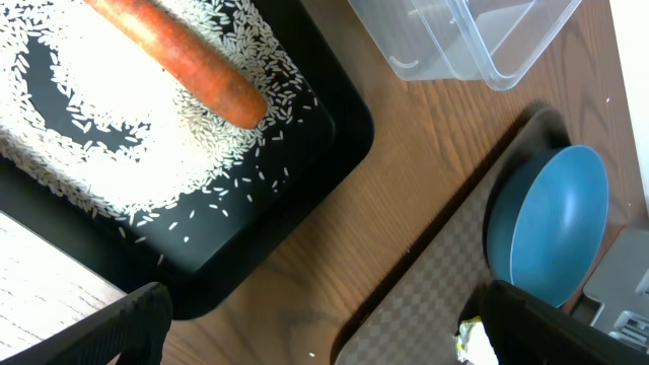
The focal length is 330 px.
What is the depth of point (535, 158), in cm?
36.4
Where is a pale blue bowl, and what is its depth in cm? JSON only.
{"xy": [551, 207], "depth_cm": 42.4}
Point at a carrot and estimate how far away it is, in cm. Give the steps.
Location: (206, 74)
Endpoints: (166, 68), (195, 34)
Apparent size = √((195 − 166)² + (68 − 34)²) = 45 px
True size ≈ 2.6 cm
Distance = focal length × true size ÷ apparent size = 330 × 2.6 ÷ 45 = 19.1 cm
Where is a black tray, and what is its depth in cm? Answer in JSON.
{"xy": [208, 264], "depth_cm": 23.4}
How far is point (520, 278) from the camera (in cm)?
41.4
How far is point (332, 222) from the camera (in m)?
0.283
